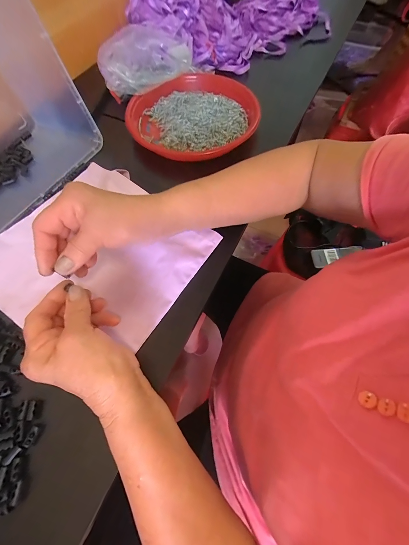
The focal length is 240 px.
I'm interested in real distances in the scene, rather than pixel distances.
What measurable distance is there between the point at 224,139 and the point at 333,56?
0.406 meters

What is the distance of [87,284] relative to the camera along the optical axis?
316 millimetres

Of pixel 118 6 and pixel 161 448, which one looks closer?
pixel 161 448

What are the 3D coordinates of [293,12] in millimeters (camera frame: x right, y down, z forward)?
(226, -661, 602)

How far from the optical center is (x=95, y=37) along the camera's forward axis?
62.5 centimetres

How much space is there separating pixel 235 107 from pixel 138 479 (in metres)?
0.562

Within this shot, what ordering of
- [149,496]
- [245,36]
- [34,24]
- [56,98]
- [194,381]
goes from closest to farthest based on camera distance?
[149,496], [34,24], [56,98], [245,36], [194,381]

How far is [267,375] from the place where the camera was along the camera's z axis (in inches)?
10.25

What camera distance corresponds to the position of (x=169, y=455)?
20.8 centimetres

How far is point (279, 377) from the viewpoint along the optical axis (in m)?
0.242

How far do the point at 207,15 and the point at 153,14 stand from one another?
13.0cm

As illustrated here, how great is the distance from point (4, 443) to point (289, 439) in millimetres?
275

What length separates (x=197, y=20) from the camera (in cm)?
51.9

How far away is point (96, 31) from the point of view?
0.615 metres

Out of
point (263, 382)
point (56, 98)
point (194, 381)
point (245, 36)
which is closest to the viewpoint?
point (263, 382)

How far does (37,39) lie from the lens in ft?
0.999

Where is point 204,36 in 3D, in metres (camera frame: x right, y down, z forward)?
(0.000, -0.495, 0.497)

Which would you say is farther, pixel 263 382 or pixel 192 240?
pixel 192 240

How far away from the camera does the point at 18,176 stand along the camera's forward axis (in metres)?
0.395

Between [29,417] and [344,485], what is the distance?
0.944ft

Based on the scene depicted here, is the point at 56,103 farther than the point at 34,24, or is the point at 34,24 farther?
the point at 56,103

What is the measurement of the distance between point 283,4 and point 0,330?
96.9cm

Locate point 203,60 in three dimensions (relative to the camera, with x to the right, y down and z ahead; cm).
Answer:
(-0.2, -46.6, 52.0)
